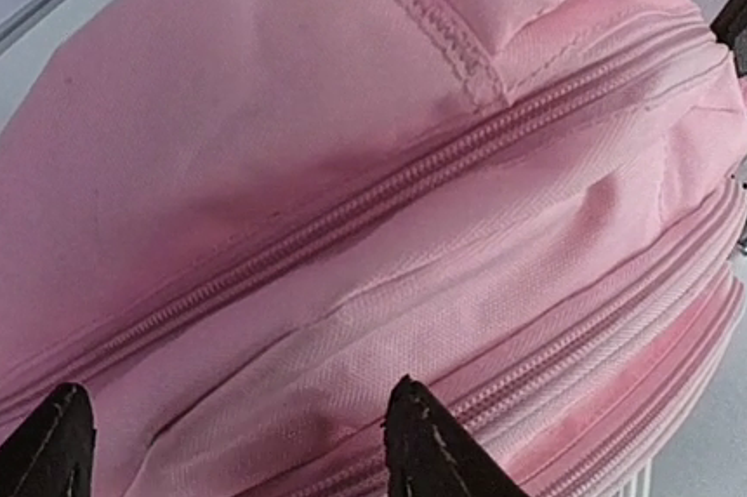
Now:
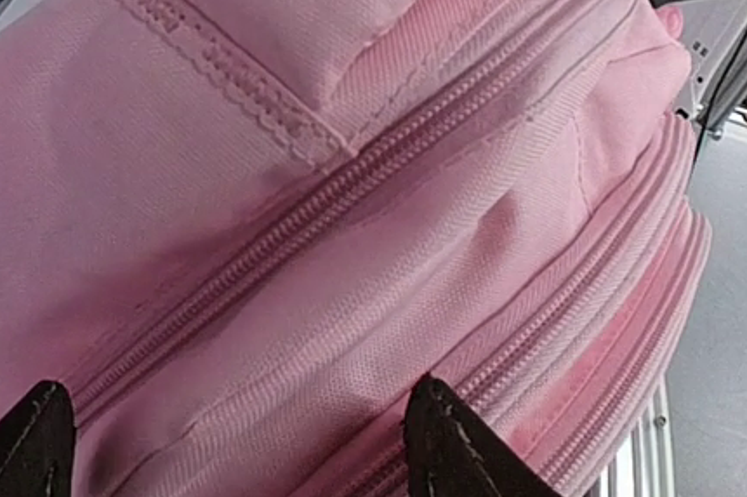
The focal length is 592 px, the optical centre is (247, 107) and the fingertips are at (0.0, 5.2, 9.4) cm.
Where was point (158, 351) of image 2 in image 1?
[278, 265]
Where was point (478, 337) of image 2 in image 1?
[567, 307]
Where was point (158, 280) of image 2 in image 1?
[305, 191]
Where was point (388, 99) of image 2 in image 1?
[544, 64]
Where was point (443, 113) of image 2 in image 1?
[581, 89]
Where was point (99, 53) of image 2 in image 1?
out of view
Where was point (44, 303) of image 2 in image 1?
[197, 188]
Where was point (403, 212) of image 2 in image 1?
[537, 163]
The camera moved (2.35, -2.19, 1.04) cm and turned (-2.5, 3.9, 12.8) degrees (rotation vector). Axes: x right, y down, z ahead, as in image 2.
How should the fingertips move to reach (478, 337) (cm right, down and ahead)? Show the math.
Same point in image 1: (567, 307)
Lens distortion: large, but it has little effect on this depth
Without the rotation = (567, 307) rotated by (2.5, -3.9, -12.8) degrees = (545, 205)
Disparity in y = 205 - 337 = -132 px
Pixels from centre = 205 - 107 = 98 px
Depth = (focal length * move down - pixels from centre * move ahead) / disparity = (592 * (-2.19) - 98 * 1.04) / (-132) = (-1296.48 - 101.92) / (-132) = -1398.4 / (-132) = 10.6 cm
Right of the camera ~ 4.6 cm
Down from the camera ~ 4.6 cm
From the fingertips = (right, down, depth) - fingertips = (4.6, 4.6, 10.6) - (0.0, 5.2, 9.4) = (4.6, -0.6, 1.2) cm
Would the fingertips close on that exact spot? maybe
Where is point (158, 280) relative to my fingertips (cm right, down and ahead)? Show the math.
Same point in image 1: (305, 191)
Lens distortion: small
Without the rotation = (305, 191) rotated by (2.5, -3.9, -12.8) degrees = (279, 154)
Disparity in y = 154 - 280 = -126 px
Pixels from centre = 154 - 107 = 47 px
Depth = (focal length * move down - pixels from centre * move ahead) / disparity = (592 * (-2.19) - 47 * 1.04) / (-126) = (-1296.48 - 48.88) / (-126) = -1345.36 / (-126) = 10.7 cm
Right of the camera = (x - centre x) * depth / focal length = (158 - 247) * 10.7 / 592 = -1.6 cm
Down from the camera = (y - centre y) * depth / focal length = (280 - 107) * 10.7 / 592 = 3.1 cm
From the fingertips = (right, down, depth) - fingertips = (-1.6, 3.1, 10.7) - (0.0, 5.2, 9.4) = (-1.6, -2.1, 1.3) cm
Would the fingertips close on that exact spot? no
